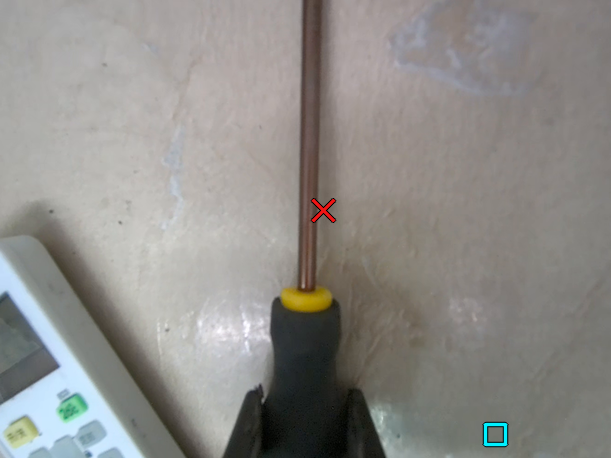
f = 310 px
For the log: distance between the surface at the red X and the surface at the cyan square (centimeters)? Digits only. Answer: 7.9
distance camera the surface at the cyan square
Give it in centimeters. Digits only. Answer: 9.1
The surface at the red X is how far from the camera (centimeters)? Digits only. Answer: 8.7
